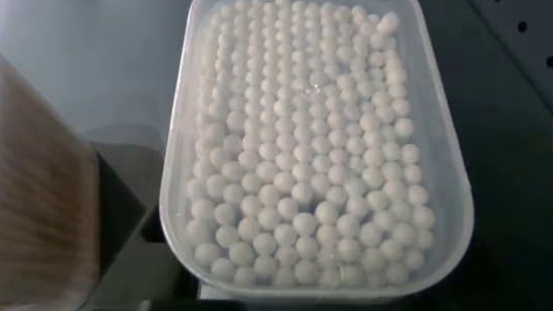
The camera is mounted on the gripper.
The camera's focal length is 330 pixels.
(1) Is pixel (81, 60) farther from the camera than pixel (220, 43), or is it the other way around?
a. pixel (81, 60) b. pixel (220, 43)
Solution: a
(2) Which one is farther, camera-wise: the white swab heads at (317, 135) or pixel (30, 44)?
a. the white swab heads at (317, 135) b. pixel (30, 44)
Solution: b
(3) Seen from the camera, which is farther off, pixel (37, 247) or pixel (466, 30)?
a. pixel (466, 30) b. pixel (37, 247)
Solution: a
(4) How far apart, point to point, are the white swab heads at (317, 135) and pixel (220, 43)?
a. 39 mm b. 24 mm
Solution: a
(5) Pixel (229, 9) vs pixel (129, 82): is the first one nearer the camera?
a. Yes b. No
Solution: a
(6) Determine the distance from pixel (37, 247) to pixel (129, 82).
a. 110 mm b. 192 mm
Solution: a
